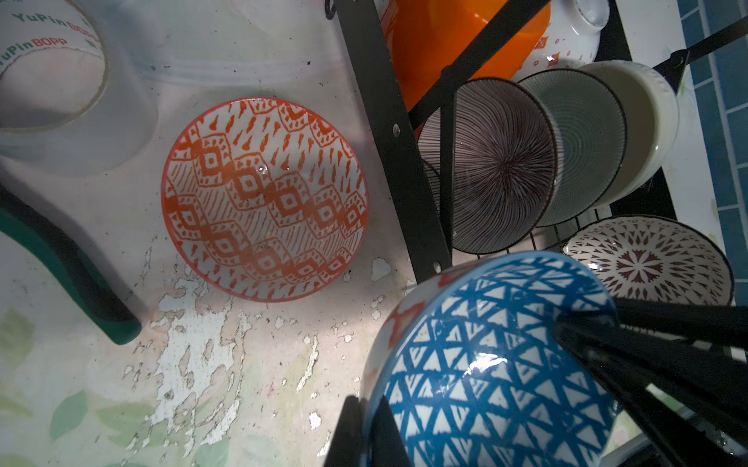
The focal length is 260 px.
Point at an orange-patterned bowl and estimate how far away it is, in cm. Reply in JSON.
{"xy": [263, 197], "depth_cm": 20.1}
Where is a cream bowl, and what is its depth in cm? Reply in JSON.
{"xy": [643, 121], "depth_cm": 19.0}
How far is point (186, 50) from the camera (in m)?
0.200
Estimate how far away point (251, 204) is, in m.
0.197
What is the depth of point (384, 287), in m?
0.237
